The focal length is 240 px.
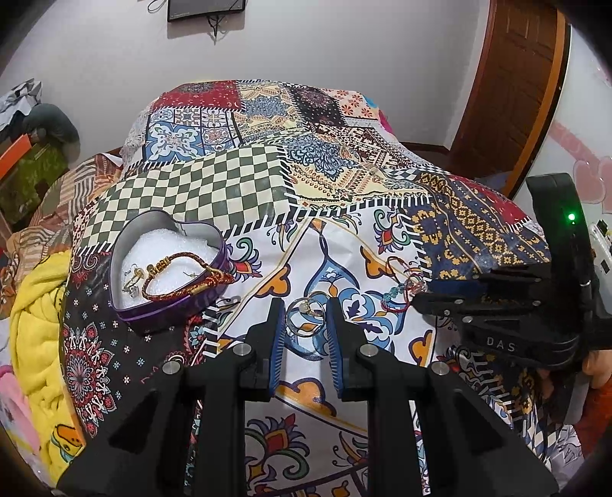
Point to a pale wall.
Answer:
(344, 38)

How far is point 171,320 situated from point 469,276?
0.905 ft

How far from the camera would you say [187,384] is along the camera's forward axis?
6.0cm

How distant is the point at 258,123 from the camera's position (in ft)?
1.560

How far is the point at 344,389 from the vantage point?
0.213ft

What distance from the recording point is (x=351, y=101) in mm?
643

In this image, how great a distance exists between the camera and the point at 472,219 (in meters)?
0.237

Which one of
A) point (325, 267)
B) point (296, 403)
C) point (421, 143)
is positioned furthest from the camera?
point (421, 143)

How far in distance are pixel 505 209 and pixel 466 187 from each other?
0.071 meters

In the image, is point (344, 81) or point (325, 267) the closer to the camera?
point (325, 267)

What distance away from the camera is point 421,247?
8.59 inches

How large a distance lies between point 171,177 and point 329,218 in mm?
189

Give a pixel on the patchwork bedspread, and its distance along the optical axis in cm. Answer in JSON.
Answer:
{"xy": [214, 191], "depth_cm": 21.6}

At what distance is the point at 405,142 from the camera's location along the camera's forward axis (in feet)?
5.862

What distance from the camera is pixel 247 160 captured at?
0.238 meters

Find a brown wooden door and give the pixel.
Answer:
(513, 88)

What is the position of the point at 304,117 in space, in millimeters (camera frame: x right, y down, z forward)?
(-6, -331, 540)

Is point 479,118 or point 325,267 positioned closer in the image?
point 325,267

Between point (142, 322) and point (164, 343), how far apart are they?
0.074ft

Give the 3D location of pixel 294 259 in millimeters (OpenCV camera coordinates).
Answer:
(-11, 11, 195)

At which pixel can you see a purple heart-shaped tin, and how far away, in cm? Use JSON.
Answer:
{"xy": [167, 311], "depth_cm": 13.3}
